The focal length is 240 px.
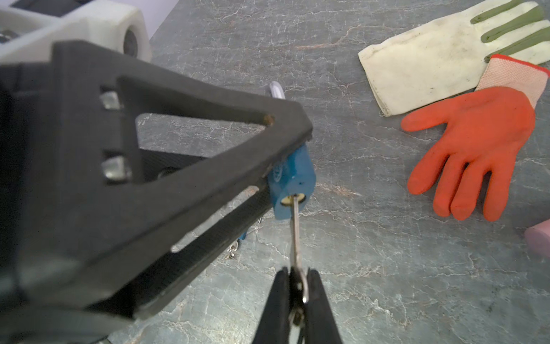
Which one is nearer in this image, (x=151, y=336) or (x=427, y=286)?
(x=427, y=286)

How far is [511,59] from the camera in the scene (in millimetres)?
268

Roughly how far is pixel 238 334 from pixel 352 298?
143 millimetres

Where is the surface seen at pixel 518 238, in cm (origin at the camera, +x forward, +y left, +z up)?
(23.9, -26.1, -6.7)

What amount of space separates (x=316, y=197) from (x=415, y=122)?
0.162 m

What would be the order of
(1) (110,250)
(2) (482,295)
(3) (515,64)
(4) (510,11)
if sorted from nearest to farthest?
(1) (110,250)
(2) (482,295)
(3) (515,64)
(4) (510,11)

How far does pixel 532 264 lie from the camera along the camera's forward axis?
0.755 ft

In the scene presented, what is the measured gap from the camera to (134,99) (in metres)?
0.080

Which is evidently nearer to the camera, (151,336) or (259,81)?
(151,336)

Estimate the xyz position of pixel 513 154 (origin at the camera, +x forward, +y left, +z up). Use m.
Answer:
(0.246, -0.270, 0.018)

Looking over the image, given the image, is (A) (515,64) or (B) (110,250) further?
(A) (515,64)

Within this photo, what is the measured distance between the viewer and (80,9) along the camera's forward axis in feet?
0.372

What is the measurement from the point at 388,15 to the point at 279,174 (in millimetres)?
440

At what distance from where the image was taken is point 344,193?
1.042ft

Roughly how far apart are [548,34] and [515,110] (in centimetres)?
12.9

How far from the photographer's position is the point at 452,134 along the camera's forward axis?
274 millimetres

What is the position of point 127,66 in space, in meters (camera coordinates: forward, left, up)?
(0.076, 0.046, 0.031)

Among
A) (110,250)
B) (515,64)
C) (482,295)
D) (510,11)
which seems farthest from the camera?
(510,11)

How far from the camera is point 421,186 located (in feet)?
0.897

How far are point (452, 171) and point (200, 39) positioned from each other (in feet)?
1.789

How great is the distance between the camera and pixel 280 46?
17.60 inches

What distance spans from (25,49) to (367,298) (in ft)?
1.043

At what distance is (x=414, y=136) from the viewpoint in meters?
0.308
